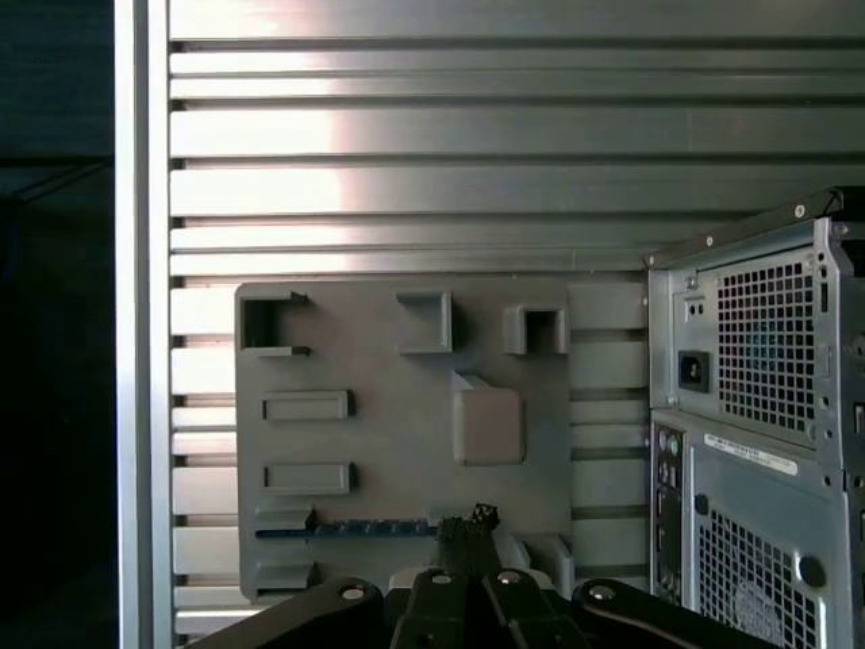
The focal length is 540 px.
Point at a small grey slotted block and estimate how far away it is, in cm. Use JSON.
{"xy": [488, 413], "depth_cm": 21.3}
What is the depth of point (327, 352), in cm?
35.1
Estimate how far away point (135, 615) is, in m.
0.351
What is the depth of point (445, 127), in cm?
36.0
